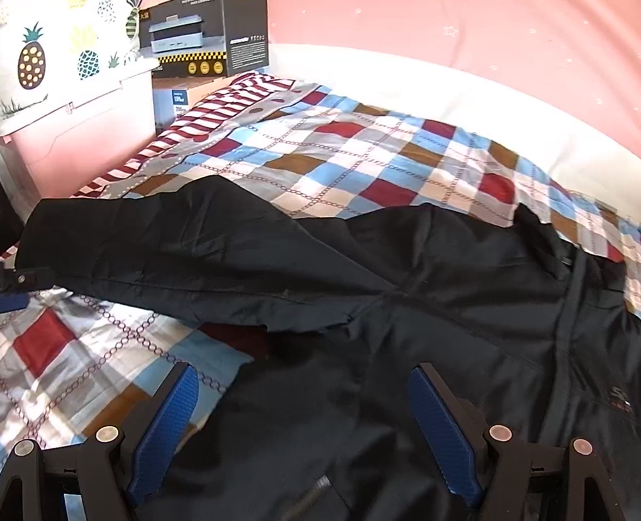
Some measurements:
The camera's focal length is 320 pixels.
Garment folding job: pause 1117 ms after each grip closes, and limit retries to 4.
(1) Out of the black carton at column 209, row 34 and the checked bedsheet at column 355, row 154, which is closer in?
Solution: Between the black carton at column 209, row 34 and the checked bedsheet at column 355, row 154, the one that comes first in depth is the checked bedsheet.
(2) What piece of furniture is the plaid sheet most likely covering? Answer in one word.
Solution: bed
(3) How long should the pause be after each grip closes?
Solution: 1117 ms
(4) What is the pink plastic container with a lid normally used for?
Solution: storing household items
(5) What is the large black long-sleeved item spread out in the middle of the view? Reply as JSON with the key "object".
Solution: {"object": "jacket"}
